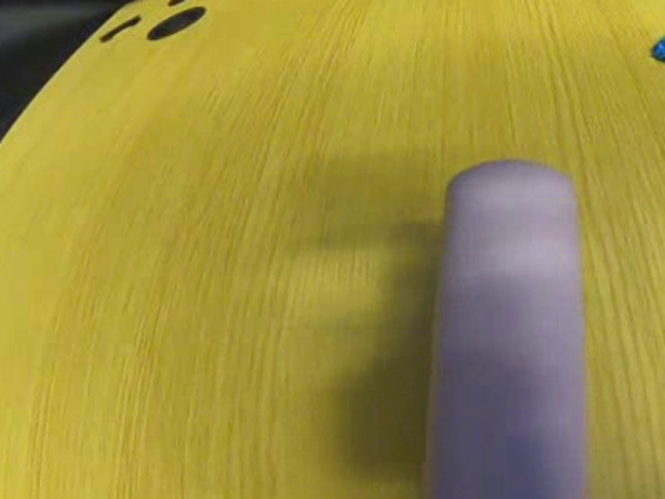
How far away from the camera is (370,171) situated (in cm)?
22.9

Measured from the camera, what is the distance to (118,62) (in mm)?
420

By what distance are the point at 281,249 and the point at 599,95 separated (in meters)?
0.17

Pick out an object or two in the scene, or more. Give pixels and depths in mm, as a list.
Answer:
- yellow counter (141, 350): 214 mm
- broom (506, 383): 108 mm

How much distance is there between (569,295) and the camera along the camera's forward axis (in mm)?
120

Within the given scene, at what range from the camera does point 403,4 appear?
12.75 inches

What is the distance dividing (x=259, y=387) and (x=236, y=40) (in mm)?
289

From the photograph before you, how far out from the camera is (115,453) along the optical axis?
19.0 cm

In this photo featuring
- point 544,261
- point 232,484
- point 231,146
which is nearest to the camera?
point 544,261

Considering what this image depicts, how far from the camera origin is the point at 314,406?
0.567ft

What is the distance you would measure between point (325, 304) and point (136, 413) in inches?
3.66

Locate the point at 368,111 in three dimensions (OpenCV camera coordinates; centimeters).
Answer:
(1.4, -7.7, 25.6)

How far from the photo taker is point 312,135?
25.7cm

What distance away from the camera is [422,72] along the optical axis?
0.27m

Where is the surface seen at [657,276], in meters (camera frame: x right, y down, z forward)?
(0.111, 0.008, 0.158)

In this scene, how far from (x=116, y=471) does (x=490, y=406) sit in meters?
0.16

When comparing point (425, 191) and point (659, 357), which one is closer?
point (659, 357)

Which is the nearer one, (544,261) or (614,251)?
(544,261)
